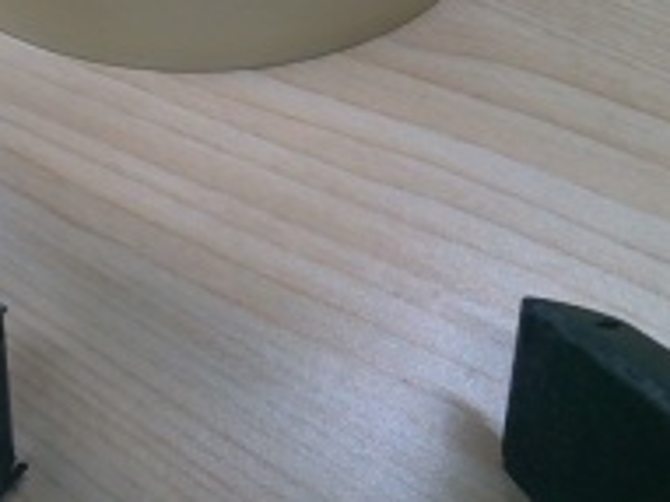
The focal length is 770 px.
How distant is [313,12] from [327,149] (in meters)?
0.03

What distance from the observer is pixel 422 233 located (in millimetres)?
131

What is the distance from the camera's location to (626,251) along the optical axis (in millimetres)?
135

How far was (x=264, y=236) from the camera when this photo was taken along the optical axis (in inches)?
4.95

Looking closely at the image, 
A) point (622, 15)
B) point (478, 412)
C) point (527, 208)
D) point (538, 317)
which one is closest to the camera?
point (538, 317)

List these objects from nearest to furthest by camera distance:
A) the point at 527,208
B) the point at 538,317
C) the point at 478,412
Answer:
the point at 538,317, the point at 478,412, the point at 527,208

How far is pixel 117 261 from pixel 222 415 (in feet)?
0.10

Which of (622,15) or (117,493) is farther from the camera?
(622,15)

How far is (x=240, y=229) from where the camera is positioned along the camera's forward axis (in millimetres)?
126

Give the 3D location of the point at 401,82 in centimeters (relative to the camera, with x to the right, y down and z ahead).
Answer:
(1.2, -3.1, 14.9)

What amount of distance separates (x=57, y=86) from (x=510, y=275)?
0.09 meters

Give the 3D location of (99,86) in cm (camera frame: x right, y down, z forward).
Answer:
(-4.4, -3.1, 13.8)

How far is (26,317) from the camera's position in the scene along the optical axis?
0.365ft

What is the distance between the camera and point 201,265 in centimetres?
12.1

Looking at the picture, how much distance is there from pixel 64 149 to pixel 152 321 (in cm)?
3.8

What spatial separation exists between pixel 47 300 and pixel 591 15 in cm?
12.0

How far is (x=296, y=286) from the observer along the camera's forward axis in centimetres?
12.1

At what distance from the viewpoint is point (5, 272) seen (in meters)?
0.12

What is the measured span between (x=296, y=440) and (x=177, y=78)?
0.237 feet

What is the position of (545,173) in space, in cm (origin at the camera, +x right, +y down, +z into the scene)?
(3.5, -1.3, 14.1)

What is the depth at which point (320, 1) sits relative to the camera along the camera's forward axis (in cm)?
13.8

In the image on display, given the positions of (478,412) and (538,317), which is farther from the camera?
(478,412)

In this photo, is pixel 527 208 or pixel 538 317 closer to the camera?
pixel 538 317
